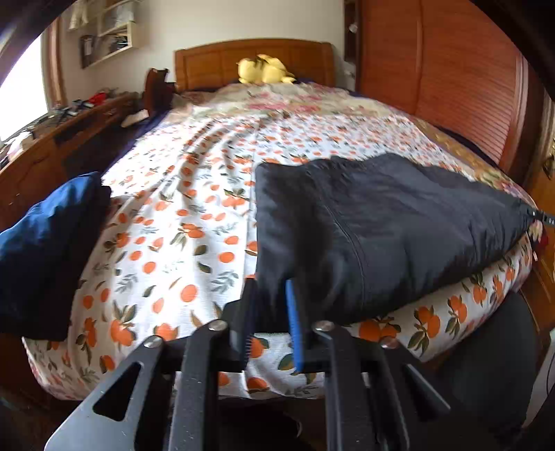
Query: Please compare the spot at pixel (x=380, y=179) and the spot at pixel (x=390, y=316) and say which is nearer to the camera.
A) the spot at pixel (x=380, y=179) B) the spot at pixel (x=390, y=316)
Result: B) the spot at pixel (x=390, y=316)
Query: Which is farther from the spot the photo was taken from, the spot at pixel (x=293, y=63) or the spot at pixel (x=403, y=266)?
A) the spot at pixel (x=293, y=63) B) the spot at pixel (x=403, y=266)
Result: A) the spot at pixel (x=293, y=63)
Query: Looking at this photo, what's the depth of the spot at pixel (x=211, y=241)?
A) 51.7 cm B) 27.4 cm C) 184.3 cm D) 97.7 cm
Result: B) 27.4 cm
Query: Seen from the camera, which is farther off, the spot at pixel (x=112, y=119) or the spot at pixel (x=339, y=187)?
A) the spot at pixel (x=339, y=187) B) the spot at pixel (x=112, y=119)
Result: B) the spot at pixel (x=112, y=119)
